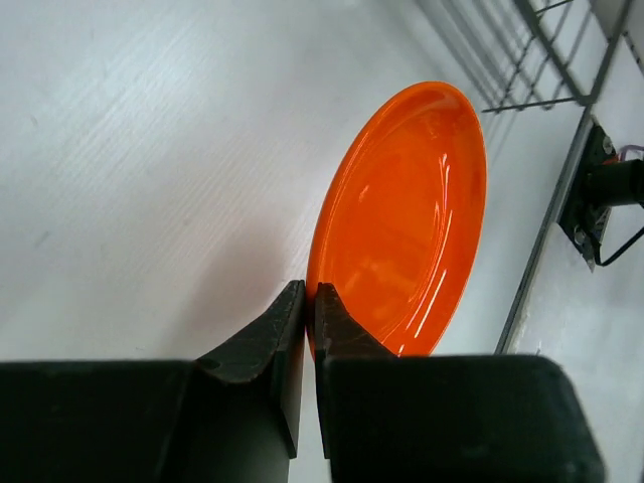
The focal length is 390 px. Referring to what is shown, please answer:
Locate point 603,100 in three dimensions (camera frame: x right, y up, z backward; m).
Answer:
(0.437, 0.231, -0.611)

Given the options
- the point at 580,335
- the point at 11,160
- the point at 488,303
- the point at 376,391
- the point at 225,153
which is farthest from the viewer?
the point at 580,335

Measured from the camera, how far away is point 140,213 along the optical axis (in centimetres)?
25.2

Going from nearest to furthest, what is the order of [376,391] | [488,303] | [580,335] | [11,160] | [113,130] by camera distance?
[376,391] → [11,160] → [113,130] → [488,303] → [580,335]

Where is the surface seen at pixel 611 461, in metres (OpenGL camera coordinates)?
(0.444, -0.332, -0.605)

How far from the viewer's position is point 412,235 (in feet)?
0.613

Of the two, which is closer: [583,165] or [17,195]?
[17,195]

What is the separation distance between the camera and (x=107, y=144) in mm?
242

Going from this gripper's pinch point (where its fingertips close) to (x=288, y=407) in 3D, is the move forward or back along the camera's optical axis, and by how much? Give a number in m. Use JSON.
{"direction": "back", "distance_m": 0.065}

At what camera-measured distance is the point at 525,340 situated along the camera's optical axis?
0.482m

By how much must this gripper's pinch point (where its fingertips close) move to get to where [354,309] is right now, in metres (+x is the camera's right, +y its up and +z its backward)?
(0.019, -0.011, -0.024)

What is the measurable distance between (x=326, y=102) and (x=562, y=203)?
1.278ft

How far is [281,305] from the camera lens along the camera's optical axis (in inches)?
4.52

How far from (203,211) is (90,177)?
71 mm

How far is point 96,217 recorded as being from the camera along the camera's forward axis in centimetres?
23.9

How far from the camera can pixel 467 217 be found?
20.7 cm

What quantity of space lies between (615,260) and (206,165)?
65.6 centimetres

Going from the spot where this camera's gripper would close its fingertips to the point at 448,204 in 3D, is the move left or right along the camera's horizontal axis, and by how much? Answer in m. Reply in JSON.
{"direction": "right", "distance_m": 0.068}

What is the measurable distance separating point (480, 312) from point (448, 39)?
29.9 centimetres

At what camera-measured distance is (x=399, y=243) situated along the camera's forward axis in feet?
0.597

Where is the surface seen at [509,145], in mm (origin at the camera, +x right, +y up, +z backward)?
(225, 124, -477)

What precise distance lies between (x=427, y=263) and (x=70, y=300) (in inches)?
8.11

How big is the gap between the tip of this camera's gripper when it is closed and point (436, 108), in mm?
93

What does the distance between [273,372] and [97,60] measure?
256 millimetres

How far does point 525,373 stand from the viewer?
33 mm

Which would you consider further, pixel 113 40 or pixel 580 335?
pixel 580 335

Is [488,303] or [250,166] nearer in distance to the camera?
[250,166]
